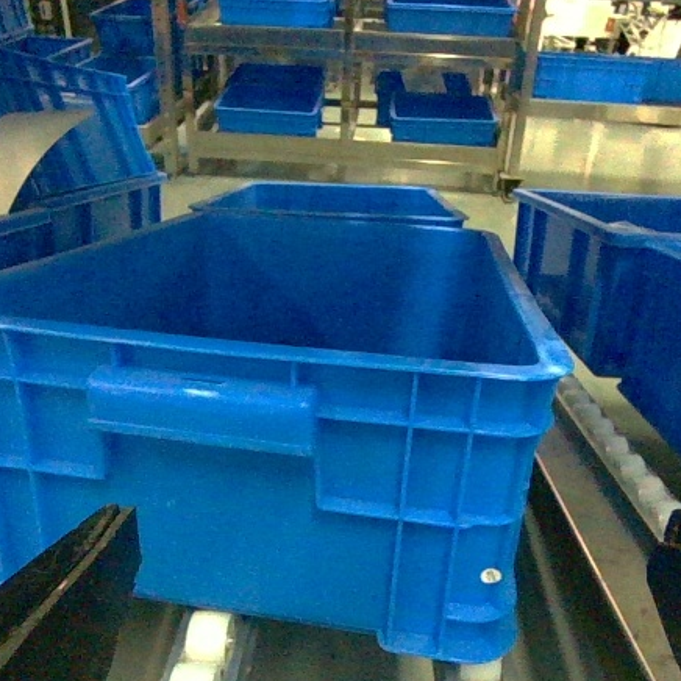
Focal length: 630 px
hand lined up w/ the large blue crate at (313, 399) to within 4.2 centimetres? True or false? false
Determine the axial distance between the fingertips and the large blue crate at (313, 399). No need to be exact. 16 centimetres
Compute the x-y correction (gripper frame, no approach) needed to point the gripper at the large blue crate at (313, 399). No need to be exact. left by 2 centimetres; down by 8 centimetres
